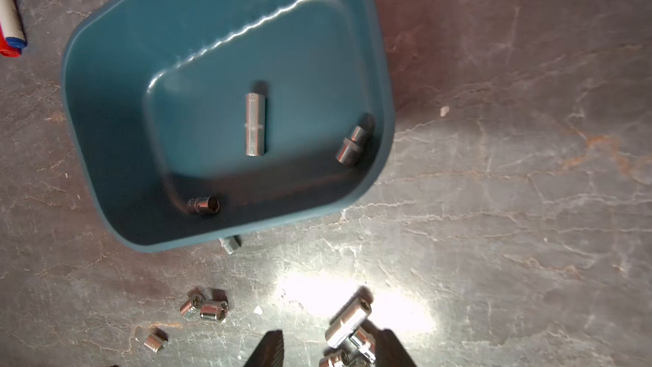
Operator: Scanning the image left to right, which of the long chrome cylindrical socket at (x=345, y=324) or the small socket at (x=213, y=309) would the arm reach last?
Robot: the long chrome cylindrical socket
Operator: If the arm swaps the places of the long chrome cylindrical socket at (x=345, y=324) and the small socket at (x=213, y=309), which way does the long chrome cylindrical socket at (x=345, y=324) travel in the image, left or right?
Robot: left
